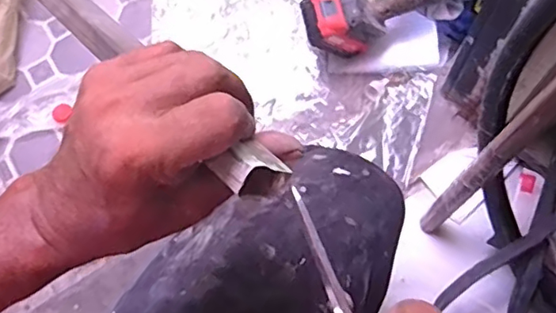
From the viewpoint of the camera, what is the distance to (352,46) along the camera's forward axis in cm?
88.3

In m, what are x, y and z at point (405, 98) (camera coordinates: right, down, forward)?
(0.187, -0.085, 0.811)

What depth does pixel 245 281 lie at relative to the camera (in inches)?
17.58

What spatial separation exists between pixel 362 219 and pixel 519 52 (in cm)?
22.0

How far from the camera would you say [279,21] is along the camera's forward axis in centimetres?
95.2

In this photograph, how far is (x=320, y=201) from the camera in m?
0.48

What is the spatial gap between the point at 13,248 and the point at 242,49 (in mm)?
667

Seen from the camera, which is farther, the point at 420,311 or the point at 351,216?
the point at 351,216

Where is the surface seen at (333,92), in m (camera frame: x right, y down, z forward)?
(0.090, -0.104, 0.896)

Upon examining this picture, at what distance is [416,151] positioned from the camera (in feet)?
2.58

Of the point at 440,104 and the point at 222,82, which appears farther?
the point at 440,104

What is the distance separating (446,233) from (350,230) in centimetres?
34.7

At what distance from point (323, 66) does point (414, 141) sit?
8.36 inches

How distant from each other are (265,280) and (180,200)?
174mm

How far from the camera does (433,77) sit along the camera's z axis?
821 millimetres

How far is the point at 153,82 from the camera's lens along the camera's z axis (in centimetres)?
27.8

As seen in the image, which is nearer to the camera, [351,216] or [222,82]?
[222,82]

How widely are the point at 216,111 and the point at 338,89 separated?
0.66 meters

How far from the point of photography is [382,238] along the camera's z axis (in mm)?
492

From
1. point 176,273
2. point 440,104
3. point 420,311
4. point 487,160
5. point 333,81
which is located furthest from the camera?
point 333,81

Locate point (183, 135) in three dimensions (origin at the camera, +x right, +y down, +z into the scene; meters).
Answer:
(-0.042, -0.010, 0.254)

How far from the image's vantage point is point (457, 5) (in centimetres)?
82.6

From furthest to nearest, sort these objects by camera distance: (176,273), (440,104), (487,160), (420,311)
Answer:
(440,104)
(487,160)
(176,273)
(420,311)
